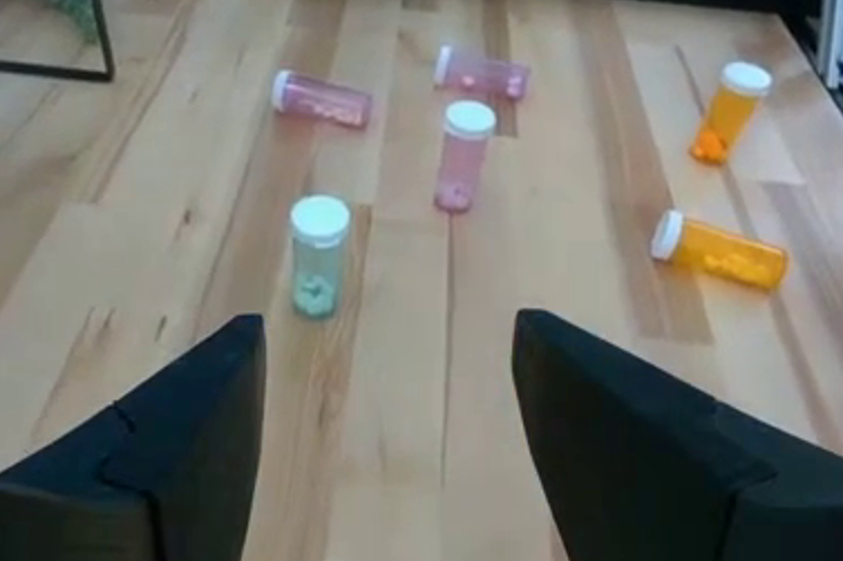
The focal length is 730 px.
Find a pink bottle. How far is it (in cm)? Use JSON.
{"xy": [302, 97], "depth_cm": 47.0}
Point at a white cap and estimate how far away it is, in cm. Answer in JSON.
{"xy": [318, 213], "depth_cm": 32.6}
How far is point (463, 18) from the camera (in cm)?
58.5
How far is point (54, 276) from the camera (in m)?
0.37
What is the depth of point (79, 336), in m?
0.35
